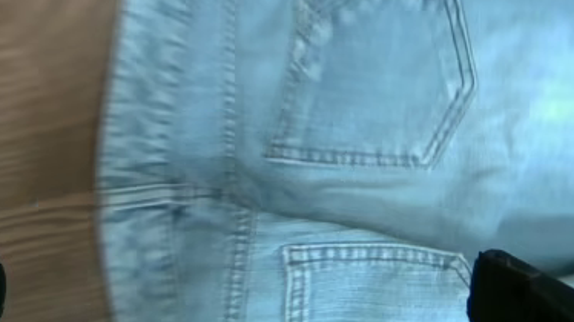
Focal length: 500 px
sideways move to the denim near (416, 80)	11.7cm to the right.
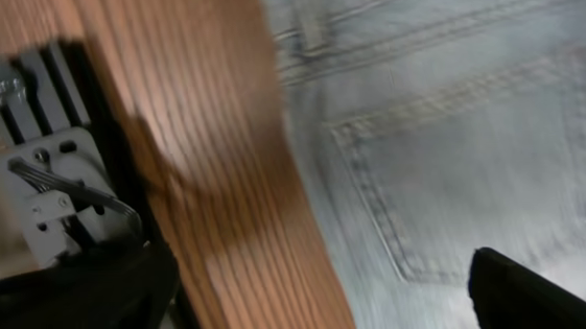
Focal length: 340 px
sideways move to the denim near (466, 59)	8.2cm to the right.
